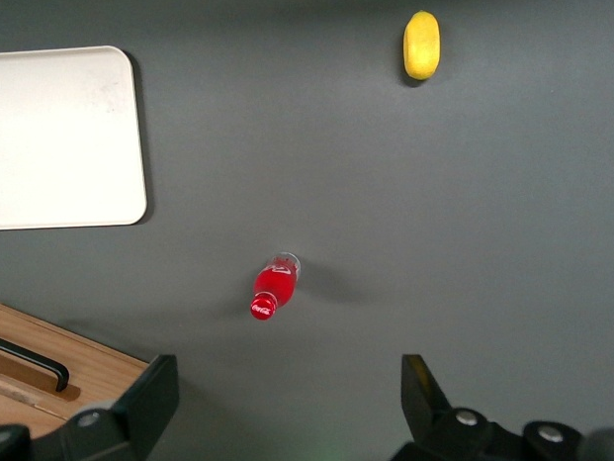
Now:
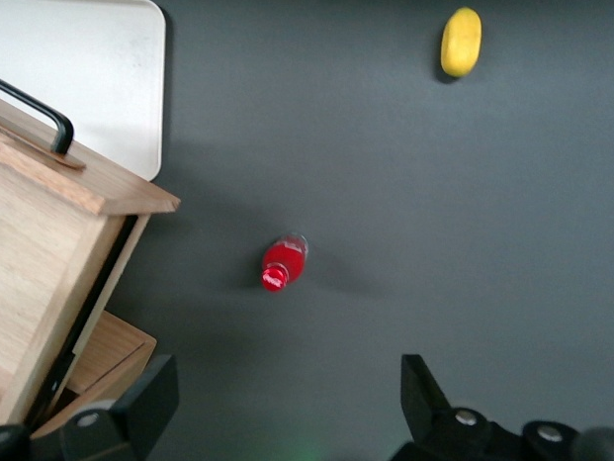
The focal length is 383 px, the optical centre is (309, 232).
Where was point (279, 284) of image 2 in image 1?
[268, 312]
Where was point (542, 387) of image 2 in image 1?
[550, 372]
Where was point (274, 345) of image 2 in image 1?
[280, 363]
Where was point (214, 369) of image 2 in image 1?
[225, 393]
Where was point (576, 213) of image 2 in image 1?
[561, 197]
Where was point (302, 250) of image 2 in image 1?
[291, 271]
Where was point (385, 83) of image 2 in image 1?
[352, 95]
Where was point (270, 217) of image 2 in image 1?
[258, 240]
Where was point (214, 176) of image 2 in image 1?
[199, 207]
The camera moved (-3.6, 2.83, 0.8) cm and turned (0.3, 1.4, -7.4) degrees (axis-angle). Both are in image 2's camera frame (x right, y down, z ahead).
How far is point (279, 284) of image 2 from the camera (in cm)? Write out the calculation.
In image 1: (268, 312)
Lens distortion: small
Without the rotation = (268, 312) rotated by (-0.3, -1.4, 7.4) degrees = (248, 308)
Shift in x = 248 - 279 = -31 px
Pixels from centre = 248 - 309 = -61 px
Depth = (focal length * move right - pixels from centre * move ahead) / shift = (383 * (-3.6) - (-61) * 0.8) / (-31) = (-1378.8 - (-48.8)) / (-31) = -1330 / (-31) = 42.9 cm
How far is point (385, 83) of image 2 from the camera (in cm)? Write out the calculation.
In image 1: (352, 95)
Lens distortion: small
Without the rotation = (352, 95) rotated by (-0.3, -1.4, 7.4) degrees = (360, 104)
Shift in x = 360 - 385 = -25 px
Pixels from centre = 360 - 309 = 51 px
Depth = (focal length * move right - pixels from centre * move ahead) / shift = (383 * (-3.6) - 51 * 0.8) / (-25) = (-1378.8 - 40.8) / (-25) = -1419.6 / (-25) = 56.8 cm
